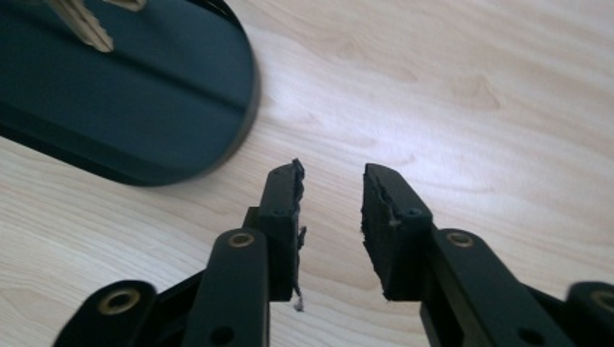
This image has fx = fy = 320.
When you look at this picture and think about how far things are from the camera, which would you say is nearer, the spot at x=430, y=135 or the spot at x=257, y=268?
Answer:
The spot at x=257, y=268
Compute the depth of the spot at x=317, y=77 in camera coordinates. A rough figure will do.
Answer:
24 cm
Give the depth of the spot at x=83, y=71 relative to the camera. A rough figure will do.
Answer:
25 cm
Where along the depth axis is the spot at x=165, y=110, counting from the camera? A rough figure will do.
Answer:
25 cm
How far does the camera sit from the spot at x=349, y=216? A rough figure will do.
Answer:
24 cm
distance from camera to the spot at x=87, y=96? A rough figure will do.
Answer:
25 cm
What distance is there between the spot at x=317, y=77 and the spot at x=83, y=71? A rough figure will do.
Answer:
18 cm
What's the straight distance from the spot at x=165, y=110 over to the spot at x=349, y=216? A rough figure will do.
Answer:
17 cm
